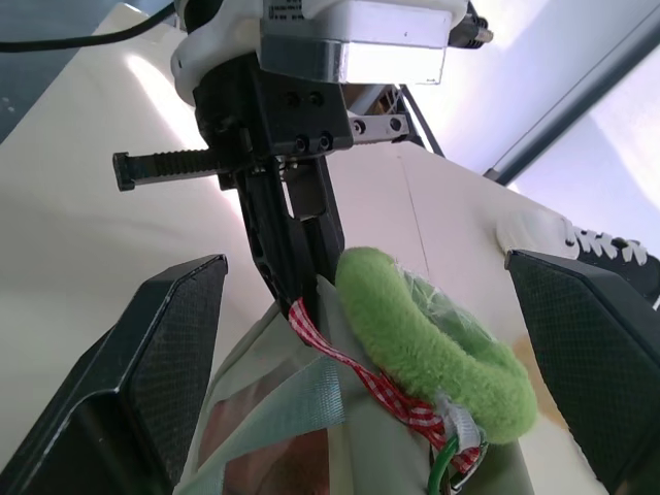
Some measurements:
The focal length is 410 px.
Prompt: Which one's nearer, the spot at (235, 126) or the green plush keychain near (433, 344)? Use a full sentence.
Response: Of the spot at (235, 126) and the green plush keychain near (433, 344), nearest the camera position is the green plush keychain near (433, 344).

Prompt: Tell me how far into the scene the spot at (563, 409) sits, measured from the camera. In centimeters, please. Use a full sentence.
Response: The z-distance from the camera to the spot at (563, 409) is 7.8cm.

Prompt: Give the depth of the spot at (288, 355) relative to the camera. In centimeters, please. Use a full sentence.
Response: Looking through the camera, the spot at (288, 355) is about 16.1cm away.

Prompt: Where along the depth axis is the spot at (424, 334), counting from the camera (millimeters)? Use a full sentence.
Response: Looking through the camera, the spot at (424, 334) is about 100mm away.

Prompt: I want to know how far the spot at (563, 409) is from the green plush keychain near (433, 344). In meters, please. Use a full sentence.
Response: Taking depth into account, the spot at (563, 409) and the green plush keychain near (433, 344) are 0.030m apart.

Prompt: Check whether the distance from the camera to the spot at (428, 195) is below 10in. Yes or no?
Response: no

